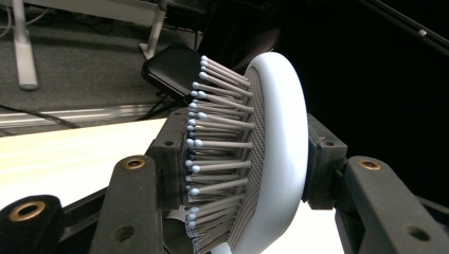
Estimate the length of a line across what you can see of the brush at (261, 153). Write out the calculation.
Physical size: about 4.3 cm
Opposite edges: (189, 153), (306, 153)
Apparent size = 306 - 189 = 117 px
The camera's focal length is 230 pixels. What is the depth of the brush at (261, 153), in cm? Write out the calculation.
Depth = focal length * physical size / apparent size = 230 * 4.3 / 117 = 8.5 cm
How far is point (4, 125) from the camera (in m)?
0.970
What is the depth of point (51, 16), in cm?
155.3
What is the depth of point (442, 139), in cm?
85.2
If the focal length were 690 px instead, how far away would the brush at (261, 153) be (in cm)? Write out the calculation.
Depth = focal length * physical size / apparent size = 690 * 4.3 / 117 = 25.4 cm
